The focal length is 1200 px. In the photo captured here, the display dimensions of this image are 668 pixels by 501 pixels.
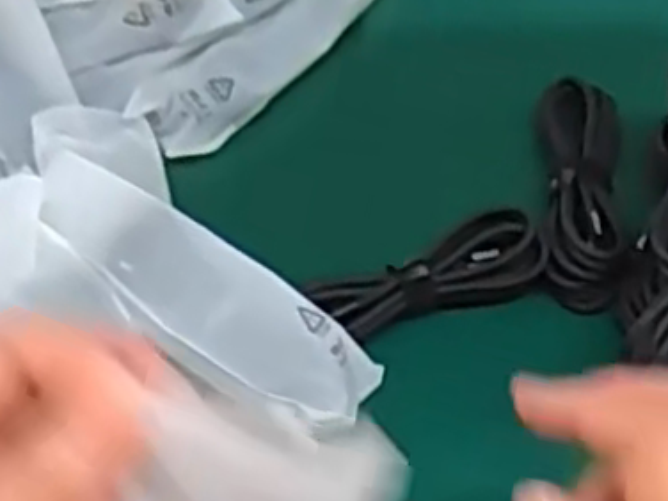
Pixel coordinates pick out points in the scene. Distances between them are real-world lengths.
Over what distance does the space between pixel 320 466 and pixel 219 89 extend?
0.30 m

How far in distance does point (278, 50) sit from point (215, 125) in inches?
1.87

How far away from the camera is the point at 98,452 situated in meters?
0.24

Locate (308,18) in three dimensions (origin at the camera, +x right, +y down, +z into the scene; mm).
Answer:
(-12, -105, 555)

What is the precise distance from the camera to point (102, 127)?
20.22 inches

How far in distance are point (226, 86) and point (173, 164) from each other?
4.1 centimetres

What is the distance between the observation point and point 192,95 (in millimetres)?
523

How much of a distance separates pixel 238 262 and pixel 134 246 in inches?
1.59

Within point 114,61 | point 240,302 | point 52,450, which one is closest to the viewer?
point 52,450

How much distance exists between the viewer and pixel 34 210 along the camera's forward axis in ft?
1.44

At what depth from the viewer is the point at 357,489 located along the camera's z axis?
262mm

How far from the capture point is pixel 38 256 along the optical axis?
0.43 metres

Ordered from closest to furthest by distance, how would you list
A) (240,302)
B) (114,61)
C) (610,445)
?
(610,445), (240,302), (114,61)

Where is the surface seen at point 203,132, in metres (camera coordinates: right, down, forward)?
(-0.057, -0.051, 0.526)

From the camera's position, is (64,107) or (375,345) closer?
(375,345)

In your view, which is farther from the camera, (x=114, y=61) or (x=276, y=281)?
(x=114, y=61)

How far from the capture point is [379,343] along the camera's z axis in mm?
460

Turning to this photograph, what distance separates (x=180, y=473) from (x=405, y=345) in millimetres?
220

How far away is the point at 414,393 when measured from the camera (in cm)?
46.4

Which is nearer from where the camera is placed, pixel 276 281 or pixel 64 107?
pixel 276 281

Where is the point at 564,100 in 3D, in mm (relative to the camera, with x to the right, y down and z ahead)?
(100, -65, 524)

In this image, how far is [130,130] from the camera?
523 mm

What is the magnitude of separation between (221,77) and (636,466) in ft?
0.98
